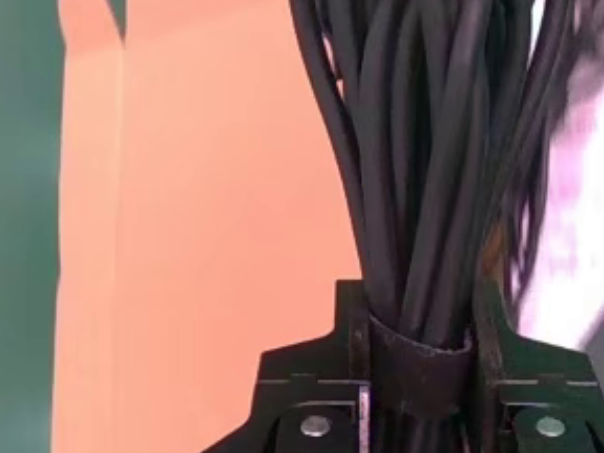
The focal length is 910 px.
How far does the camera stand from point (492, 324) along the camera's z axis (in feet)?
0.488

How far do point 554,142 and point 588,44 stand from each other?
0.034 metres

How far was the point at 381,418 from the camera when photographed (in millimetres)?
151

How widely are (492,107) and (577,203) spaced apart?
173 millimetres

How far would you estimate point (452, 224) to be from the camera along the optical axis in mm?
140

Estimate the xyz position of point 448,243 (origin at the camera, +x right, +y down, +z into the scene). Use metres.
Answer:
(0.023, 0.003, 0.141)

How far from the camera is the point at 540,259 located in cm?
31.1

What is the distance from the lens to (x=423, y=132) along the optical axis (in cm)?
14.4

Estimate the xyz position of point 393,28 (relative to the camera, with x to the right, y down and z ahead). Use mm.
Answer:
(14, -30, 139)

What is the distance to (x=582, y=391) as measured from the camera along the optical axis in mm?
130

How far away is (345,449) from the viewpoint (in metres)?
0.115

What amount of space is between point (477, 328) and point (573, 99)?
0.598ft

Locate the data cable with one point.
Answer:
(433, 97)

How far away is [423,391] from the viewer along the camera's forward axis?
145 mm
